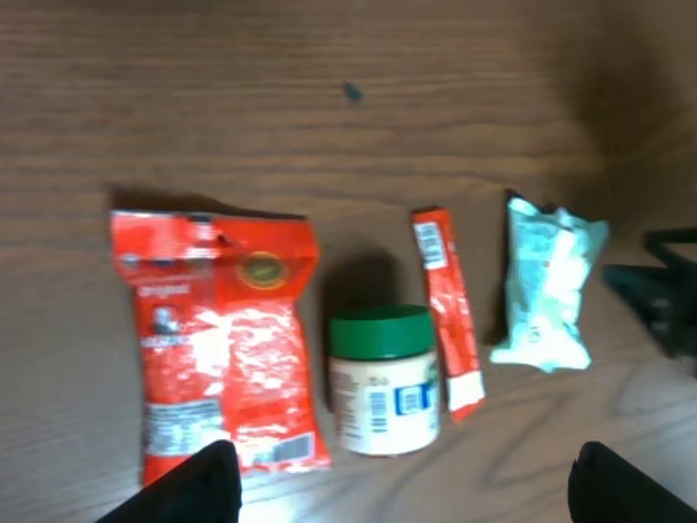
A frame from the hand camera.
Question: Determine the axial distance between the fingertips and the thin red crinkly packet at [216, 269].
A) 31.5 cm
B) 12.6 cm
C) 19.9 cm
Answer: C)

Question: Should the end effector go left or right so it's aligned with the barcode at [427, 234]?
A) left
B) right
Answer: B)

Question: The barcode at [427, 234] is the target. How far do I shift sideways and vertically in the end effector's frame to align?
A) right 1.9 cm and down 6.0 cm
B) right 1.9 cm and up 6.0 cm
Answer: A)

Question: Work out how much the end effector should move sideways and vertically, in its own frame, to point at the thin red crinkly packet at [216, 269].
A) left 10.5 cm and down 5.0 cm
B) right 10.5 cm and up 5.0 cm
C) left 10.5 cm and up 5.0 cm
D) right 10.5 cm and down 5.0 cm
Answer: A)

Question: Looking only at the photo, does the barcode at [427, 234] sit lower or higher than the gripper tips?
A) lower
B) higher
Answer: B)

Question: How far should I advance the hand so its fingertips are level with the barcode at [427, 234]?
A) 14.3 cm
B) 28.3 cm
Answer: B)

